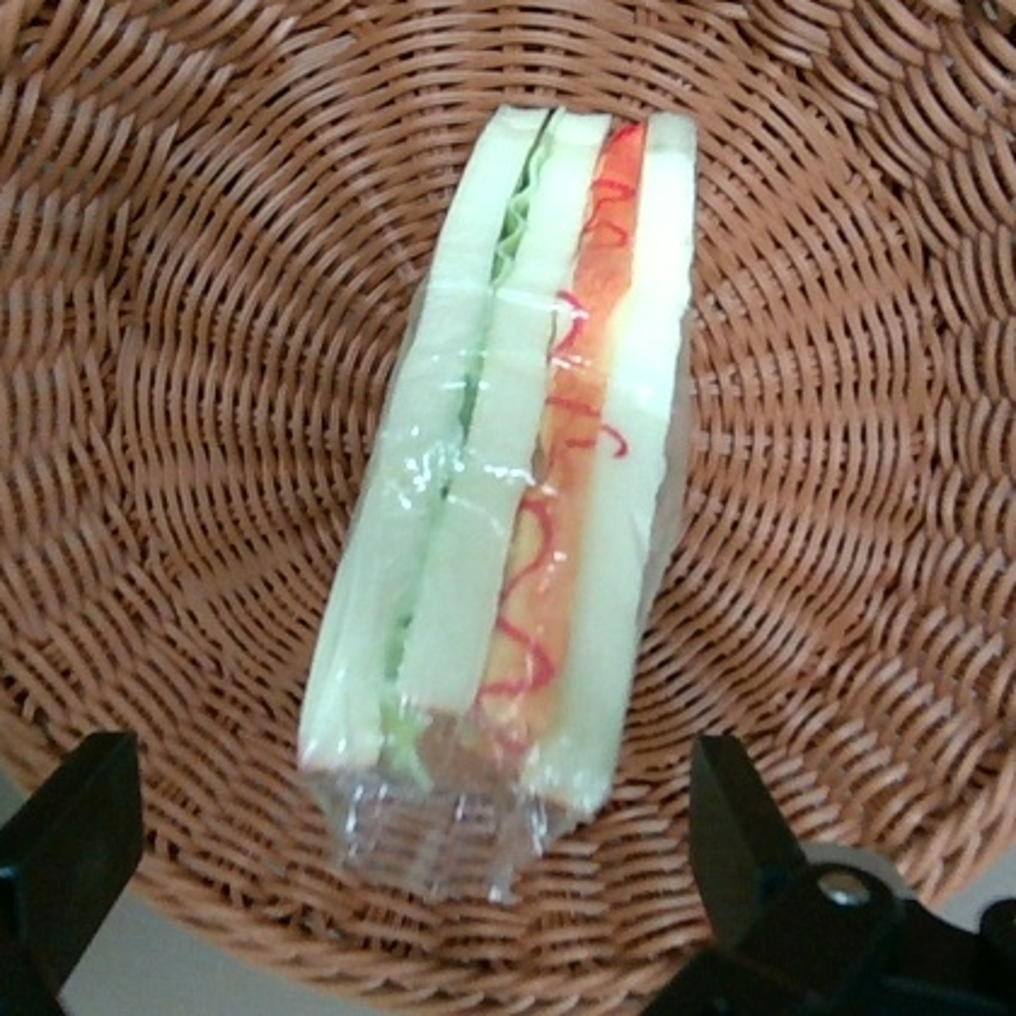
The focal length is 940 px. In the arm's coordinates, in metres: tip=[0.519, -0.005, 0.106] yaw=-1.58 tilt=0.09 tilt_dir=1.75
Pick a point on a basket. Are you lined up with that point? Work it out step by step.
Basket: pixel (3, 436)
Where the gripper would land: (423, 748)
Gap right in the picture ≈ -0.116 m
Gap up in the picture ≈ 0.043 m
Picture right, in the arm's axes = (cos(yaw), sin(yaw)) = (cos(-1.58), sin(-1.58)) = (-0.009, -1.000)
Picture up, in the arm's axes = (-sin(yaw), cos(yaw)) = (1.000, -0.009)
Move = gap right × picture right + gap up × picture up = -0.116 × (-0.009, -1.000) + 0.043 × (1.000, -0.009) = (0.044, 0.116) m
New position = tip + move = (0.519, -0.005) + (0.044, 0.116) = (0.563, 0.111) m
Length of the move = √(0.044² + 0.116²) = 0.124 m
Lined up (within 0.02 m)? 0.124 ≥ 0.02, so no
